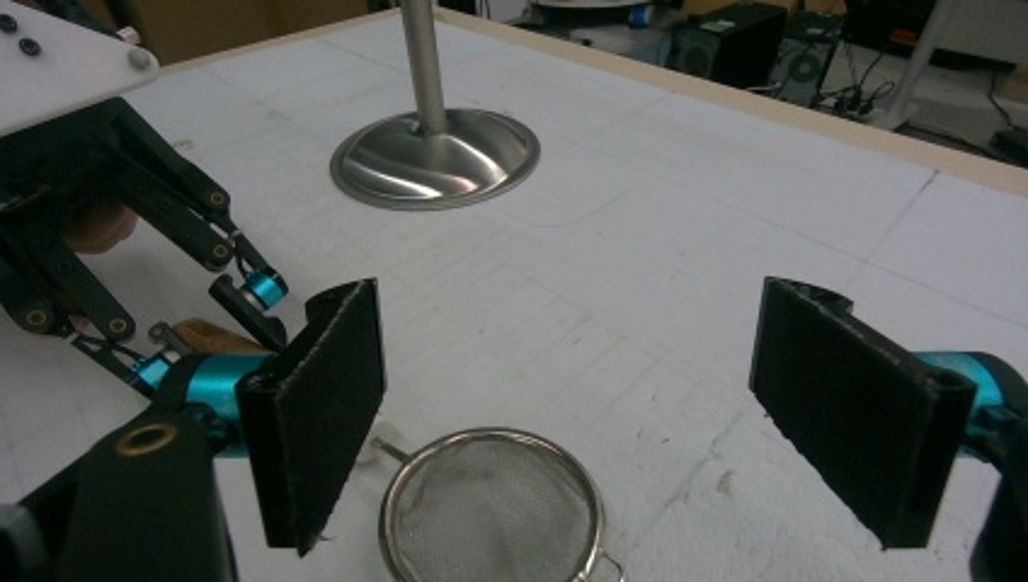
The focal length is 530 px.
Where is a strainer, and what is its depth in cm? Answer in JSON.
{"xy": [490, 505], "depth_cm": 18.3}
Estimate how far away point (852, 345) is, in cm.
7.6
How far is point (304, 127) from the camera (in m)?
0.42
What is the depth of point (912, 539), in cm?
6.9
